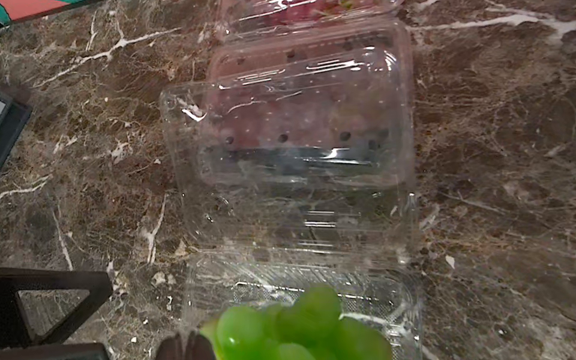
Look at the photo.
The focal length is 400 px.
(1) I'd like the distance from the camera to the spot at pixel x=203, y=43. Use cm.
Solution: 48.0 centimeters
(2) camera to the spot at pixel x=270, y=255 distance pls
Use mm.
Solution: 386 millimeters
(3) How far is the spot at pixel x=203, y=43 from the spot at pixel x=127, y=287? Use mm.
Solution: 280 millimeters
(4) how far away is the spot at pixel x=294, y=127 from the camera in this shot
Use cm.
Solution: 32.3 centimeters
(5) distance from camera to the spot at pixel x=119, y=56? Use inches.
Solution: 20.4 inches
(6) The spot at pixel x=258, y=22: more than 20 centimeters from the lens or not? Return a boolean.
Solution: True
